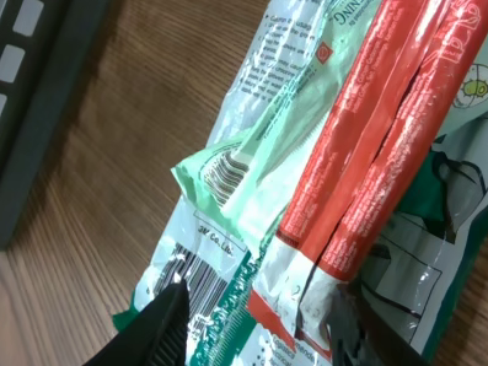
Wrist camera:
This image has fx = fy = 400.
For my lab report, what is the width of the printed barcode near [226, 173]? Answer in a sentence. The span of the printed barcode near [226, 173] from edge to edge is 13 mm.
